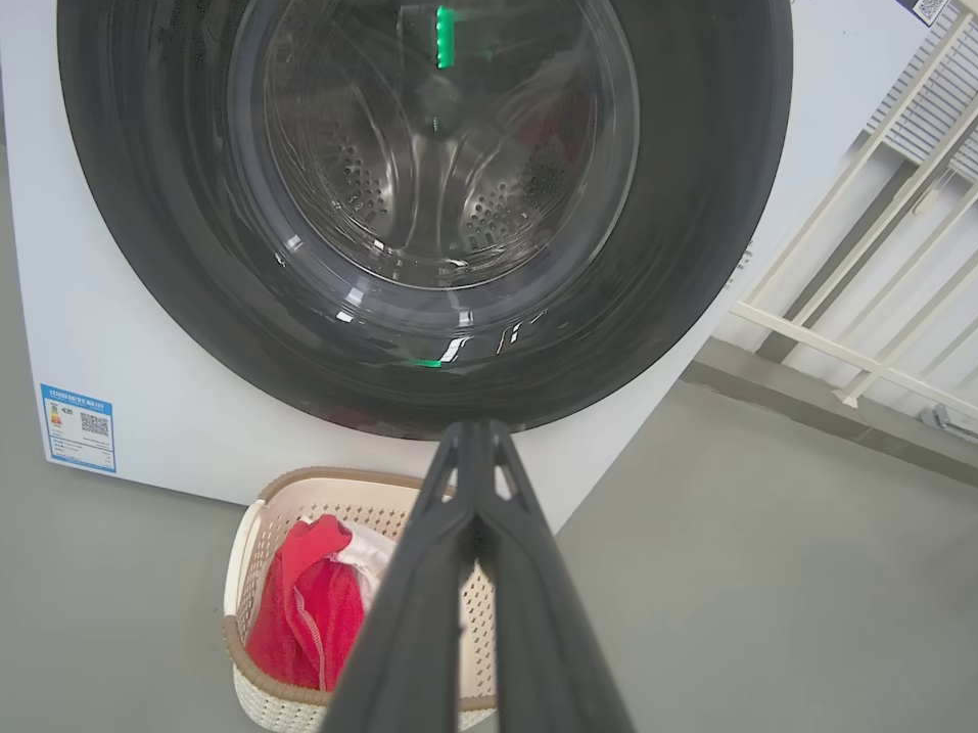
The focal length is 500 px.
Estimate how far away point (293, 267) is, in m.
0.429
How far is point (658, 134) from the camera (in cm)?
35.2
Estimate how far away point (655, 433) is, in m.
1.146
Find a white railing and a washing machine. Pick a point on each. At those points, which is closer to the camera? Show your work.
White railing: at (894, 366), depth ≈ 150.4 cm
Washing machine: at (394, 210), depth ≈ 44.9 cm
Depths: 44.9 < 150.4
Closer: washing machine
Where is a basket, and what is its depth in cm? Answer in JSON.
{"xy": [363, 496], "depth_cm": 54.3}
